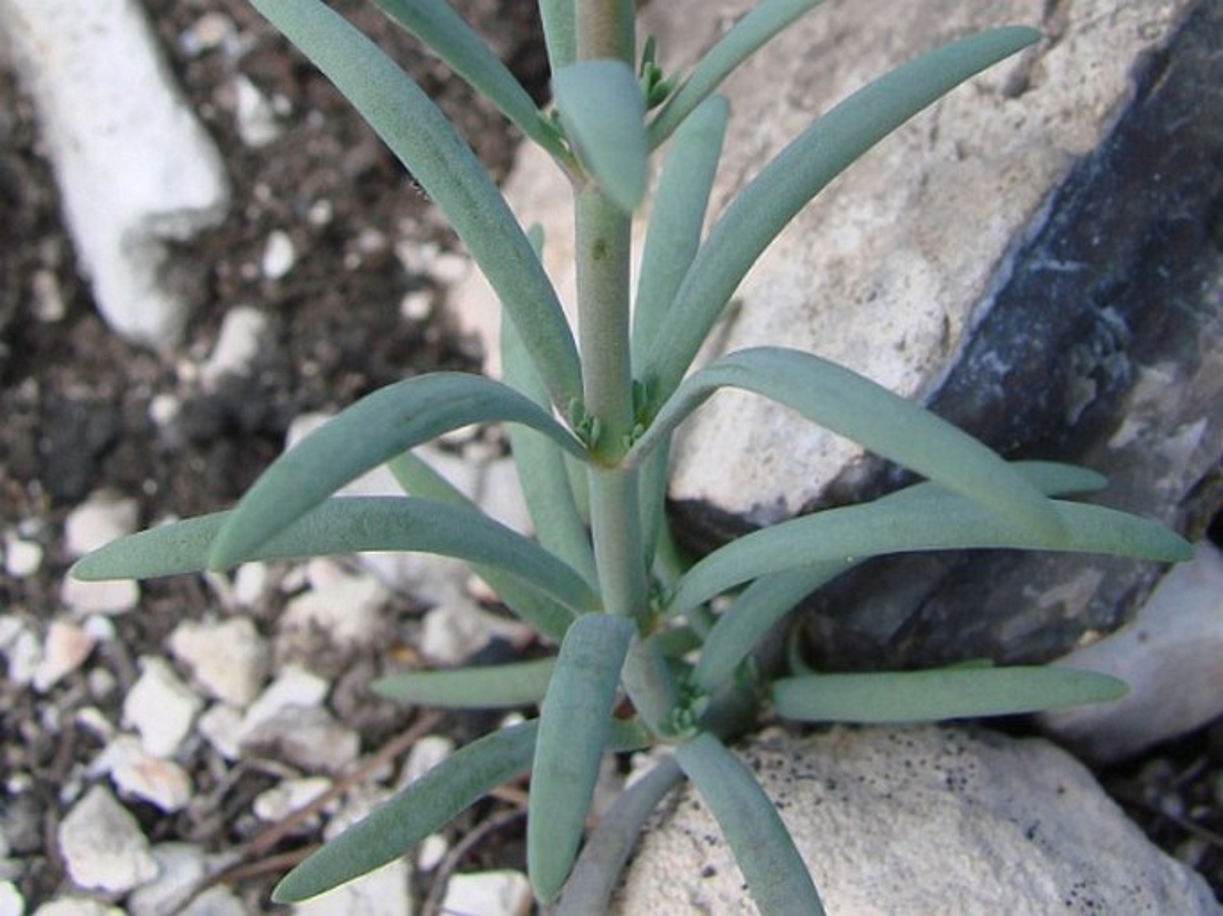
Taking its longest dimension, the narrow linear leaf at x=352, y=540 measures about 1.5 inches.
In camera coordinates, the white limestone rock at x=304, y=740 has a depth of 9.2 inches.
